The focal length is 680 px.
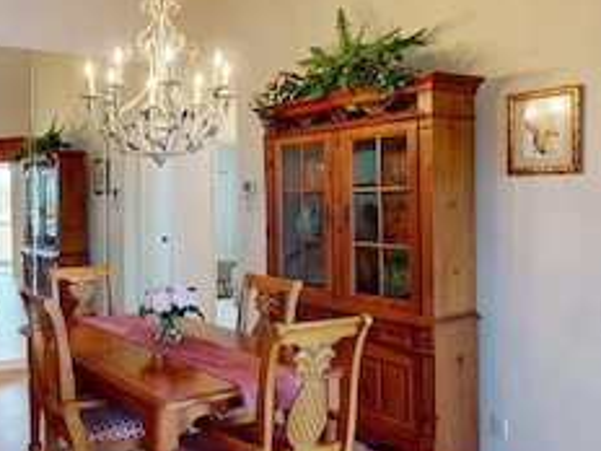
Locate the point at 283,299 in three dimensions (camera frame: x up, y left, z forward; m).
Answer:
(-0.36, 0.11, 3.46)

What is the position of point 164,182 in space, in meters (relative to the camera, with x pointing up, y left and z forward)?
(0.42, 1.35, 6.53)

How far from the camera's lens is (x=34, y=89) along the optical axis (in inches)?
289

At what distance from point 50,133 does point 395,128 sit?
4.67 metres

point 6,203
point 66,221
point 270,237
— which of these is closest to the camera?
point 270,237

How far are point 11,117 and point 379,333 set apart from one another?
618 centimetres

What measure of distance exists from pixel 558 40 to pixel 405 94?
2.38 ft

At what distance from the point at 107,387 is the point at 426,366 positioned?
70.5 inches

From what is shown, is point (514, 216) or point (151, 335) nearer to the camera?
point (151, 335)

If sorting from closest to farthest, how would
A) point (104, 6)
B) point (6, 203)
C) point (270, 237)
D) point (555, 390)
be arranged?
point (555, 390), point (270, 237), point (104, 6), point (6, 203)

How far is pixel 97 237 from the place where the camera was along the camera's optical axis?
7.08 meters

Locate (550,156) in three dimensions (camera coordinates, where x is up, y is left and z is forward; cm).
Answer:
(35, -116, 370)

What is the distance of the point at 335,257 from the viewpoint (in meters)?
4.19

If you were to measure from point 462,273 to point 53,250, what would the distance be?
15.6 ft

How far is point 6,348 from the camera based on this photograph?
5.93 m

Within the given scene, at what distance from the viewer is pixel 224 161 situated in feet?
33.0

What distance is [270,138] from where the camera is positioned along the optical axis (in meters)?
4.62

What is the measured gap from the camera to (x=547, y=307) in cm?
379

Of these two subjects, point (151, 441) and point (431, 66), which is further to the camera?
point (431, 66)

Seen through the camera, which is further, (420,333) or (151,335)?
(420,333)

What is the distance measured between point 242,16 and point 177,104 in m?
2.62

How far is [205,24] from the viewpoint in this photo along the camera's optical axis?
5.84m

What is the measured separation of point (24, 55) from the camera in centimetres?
666
